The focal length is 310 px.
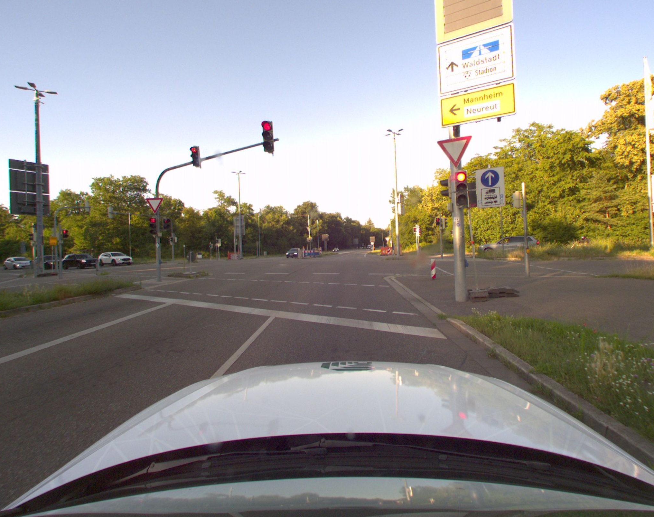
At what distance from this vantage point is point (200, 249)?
2760 inches

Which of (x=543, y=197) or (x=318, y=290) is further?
(x=543, y=197)

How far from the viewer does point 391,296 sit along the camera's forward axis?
347 inches

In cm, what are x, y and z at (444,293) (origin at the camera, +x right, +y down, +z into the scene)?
(335, 97, 876)

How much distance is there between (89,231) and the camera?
67.4 metres

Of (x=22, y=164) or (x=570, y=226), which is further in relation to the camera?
(x=570, y=226)

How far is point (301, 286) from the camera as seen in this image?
11.5m

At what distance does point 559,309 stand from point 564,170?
5014 cm

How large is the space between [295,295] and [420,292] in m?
3.74

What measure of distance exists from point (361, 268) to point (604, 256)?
13345 millimetres

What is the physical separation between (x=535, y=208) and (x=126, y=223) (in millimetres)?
78742

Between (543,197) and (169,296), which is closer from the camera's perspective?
(169,296)

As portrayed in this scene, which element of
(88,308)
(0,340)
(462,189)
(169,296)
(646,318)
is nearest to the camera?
(646,318)

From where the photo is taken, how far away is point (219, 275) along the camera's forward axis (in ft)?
59.1

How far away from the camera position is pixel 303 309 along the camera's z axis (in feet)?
24.4

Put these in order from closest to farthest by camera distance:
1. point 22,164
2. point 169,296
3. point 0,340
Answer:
point 0,340 → point 169,296 → point 22,164

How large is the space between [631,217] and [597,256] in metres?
26.7

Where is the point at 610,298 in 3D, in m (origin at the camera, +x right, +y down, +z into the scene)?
(6.29, 0.89, 6.66)

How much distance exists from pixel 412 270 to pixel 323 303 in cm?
869

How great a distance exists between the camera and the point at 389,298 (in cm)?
844

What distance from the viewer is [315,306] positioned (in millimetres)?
7663

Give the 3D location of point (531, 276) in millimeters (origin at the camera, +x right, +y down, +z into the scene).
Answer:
(7911, 666, 11699)

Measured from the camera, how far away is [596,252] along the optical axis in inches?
672
